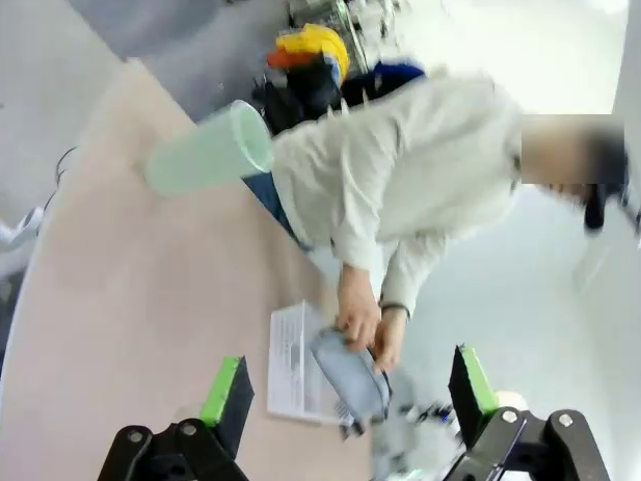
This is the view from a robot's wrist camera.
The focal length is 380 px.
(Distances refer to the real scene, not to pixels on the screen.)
distance pixel x=587, y=109 to pixel x=20, y=214 = 440cm
depth of pixel x=608, y=71 = 299cm
distance camera to pixel x=620, y=402 = 229cm
range to pixel x=141, y=199 = 45cm
depth of pixel x=587, y=109 = 300cm
